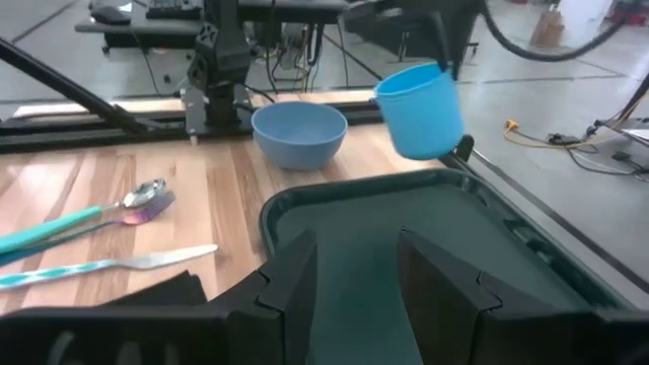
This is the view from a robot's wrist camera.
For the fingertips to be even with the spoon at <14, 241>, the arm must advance 21.6 centimetres.
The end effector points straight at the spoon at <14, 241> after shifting 35.3 centimetres to the left and 12.9 centimetres down.
